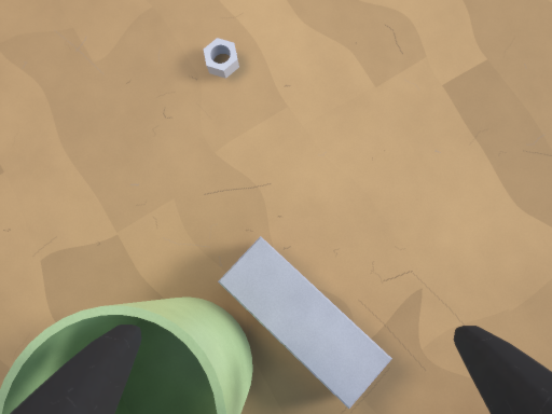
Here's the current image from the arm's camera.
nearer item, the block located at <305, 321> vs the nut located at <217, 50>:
The block.
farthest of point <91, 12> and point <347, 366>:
Point <91, 12>.
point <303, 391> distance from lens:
237 millimetres.
